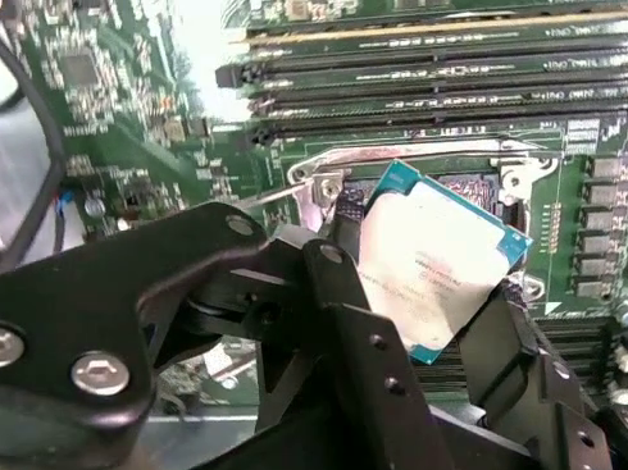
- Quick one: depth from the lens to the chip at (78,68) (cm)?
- 18.2 centimeters.
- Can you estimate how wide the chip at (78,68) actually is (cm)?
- 1.3 centimeters.
